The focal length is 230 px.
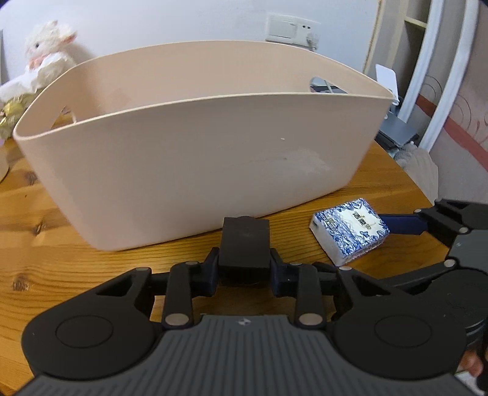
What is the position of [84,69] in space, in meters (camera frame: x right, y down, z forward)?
(-0.178, -0.142, 0.173)

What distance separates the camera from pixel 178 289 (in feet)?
0.251

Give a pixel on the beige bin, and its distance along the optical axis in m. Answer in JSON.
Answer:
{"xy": [195, 146], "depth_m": 0.102}

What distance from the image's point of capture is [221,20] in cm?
45.4

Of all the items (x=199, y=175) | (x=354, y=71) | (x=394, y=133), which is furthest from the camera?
(x=394, y=133)

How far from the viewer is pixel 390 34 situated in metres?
0.524

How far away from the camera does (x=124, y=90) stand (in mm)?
225

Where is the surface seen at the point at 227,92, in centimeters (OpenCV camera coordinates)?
(-2.3, -14.5, 28.9)

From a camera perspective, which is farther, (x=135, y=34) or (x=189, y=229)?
(x=135, y=34)

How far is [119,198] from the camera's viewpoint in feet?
0.351

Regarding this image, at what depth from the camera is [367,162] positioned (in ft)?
0.928

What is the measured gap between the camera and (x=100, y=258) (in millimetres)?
152

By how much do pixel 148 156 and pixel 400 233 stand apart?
0.203m

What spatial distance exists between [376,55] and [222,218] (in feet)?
2.726

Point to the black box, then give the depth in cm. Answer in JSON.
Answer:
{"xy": [245, 243], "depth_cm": 13.7}

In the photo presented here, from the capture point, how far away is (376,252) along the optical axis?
7.15 inches

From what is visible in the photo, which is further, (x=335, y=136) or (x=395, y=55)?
(x=395, y=55)

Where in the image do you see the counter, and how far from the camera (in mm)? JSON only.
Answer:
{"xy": [76, 252], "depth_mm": 151}

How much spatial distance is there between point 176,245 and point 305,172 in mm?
113

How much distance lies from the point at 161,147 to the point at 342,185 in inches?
7.31
